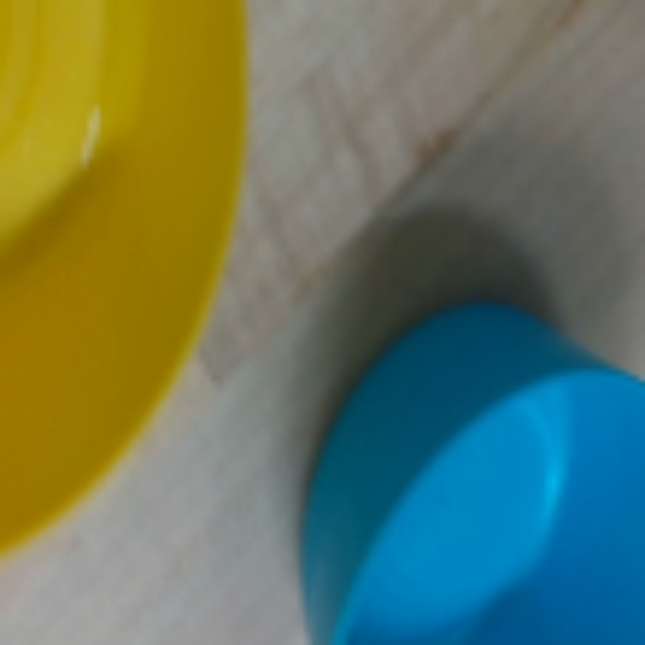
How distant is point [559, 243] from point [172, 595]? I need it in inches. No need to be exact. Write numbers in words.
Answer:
Five inches.
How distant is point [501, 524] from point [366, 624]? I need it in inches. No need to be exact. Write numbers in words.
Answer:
Two inches.
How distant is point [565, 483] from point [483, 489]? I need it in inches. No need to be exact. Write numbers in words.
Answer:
One inch.
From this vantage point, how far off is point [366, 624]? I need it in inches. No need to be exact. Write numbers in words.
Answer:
Nine inches.
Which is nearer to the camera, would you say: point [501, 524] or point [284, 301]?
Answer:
Point [284, 301].
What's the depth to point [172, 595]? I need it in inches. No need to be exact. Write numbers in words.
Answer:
Eight inches.
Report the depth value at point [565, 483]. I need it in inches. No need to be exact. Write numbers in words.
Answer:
Nine inches.
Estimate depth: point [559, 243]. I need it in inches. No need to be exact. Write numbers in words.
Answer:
Eight inches.
